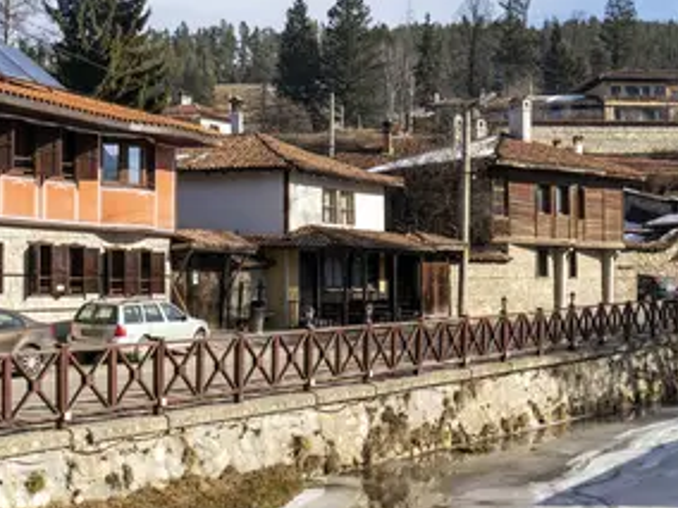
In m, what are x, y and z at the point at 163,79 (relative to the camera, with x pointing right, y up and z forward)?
(-7.46, 7.42, 43.10)

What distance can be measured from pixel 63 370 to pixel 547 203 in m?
27.8

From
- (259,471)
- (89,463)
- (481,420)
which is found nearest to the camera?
(89,463)

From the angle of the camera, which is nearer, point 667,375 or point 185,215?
point 667,375

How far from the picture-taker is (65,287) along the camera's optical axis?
2466cm

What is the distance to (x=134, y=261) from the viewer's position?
26.6 meters

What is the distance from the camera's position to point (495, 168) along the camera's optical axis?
35.4 metres

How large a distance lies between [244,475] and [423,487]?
2.99 meters

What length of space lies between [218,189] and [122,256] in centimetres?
642

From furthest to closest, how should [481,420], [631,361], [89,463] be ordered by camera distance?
[631,361] → [481,420] → [89,463]

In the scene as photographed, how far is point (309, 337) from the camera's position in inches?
664

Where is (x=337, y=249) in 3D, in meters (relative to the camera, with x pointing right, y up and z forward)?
(-0.03, 0.15, 31.50)

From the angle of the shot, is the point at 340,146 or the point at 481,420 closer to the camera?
the point at 481,420

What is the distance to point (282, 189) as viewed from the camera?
102 ft

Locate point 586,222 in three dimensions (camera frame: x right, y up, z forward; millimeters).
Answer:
(9690, 1224, 39698)

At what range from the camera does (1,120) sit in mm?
23152

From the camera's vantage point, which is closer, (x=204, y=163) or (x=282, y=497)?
(x=282, y=497)

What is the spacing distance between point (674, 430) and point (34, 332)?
13.1 m

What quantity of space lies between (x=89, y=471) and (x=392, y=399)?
685 centimetres

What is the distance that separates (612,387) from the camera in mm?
25006

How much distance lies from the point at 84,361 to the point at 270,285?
11568 millimetres

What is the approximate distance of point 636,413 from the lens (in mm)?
24496

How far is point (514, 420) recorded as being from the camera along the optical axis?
70.6 feet
